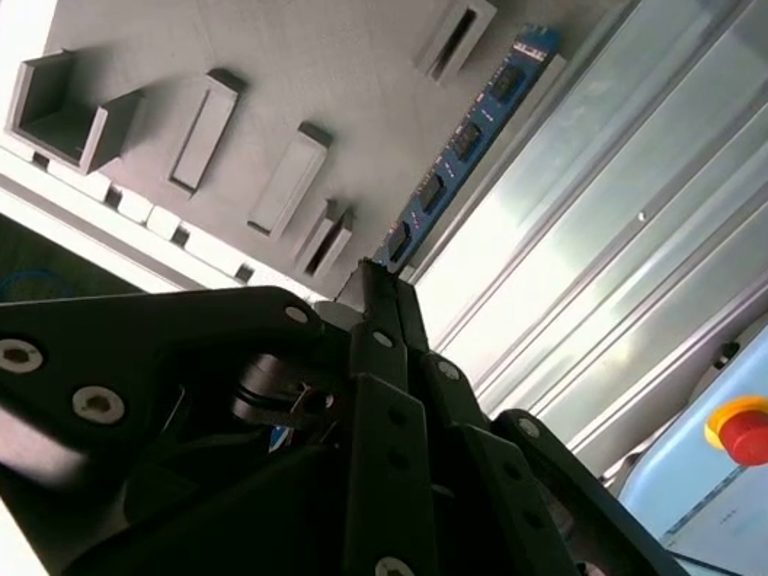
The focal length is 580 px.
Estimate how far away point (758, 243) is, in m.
0.300
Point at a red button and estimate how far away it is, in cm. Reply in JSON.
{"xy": [752, 437], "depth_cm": 29.4}
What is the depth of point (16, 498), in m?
0.069
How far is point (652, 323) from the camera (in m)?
0.327
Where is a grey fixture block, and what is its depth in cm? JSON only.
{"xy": [303, 159], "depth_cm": 27.3}
